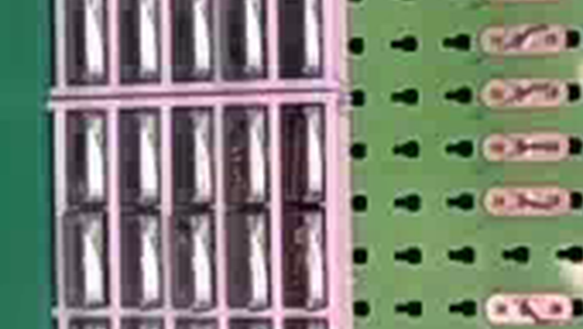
(1) How far would I have to move to get from the spot at (457,251) to the spot at (80,227) in a straight line in centimeters? No need to be exact.
Solution: ~35 centimeters.
(2) How far would I have to move to get from the spot at (25,77) to the spot at (265,238) in a straight line in centimeters? No need to be exact.
Solution: ~21 centimeters.
(3) How far would I have to move to get from the spot at (354,142) to the spot at (193,197) in a straight line in centimeters? No need to be exact.
Solution: ~20 centimeters.
